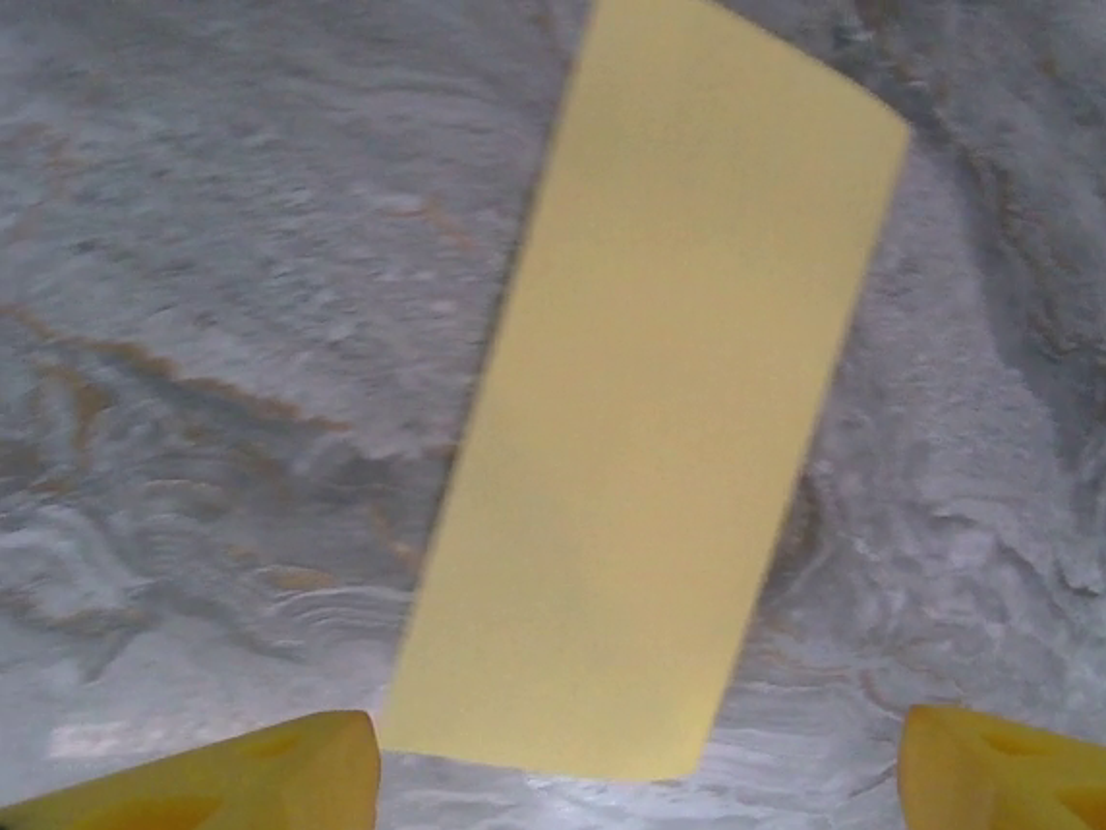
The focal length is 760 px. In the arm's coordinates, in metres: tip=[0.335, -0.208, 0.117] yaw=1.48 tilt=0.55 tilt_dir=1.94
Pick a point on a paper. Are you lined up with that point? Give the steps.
Paper: at (654, 387)
Where the gripper would land: (431, 535)
Gap right in the picture ≈ 0.059 m
Gap up in the picture ≈ 0.032 m
Picture right, in the arm's axes = (cos(yaw), sin(yaw)) = (cos(1.48), sin(1.48)) = (0.091, 0.996)
Picture up, in the arm's axes = (-sin(yaw), cos(yaw)) = (-0.996, 0.091)
Move = gap right * picture right + gap up * picture up = 0.059 * (0.091, 0.996) + 0.032 * (-0.996, 0.091) = (-0.027, 0.062) m
New position = tip + move = (0.335, -0.208) + (-0.027, 0.062) = (0.308, -0.146) m
Length of the move = sqrt((-0.027)^2 + 0.062^2) = 0.068 m
Lined up (within 0.02 m)? 0.068 >= 0.02, so no
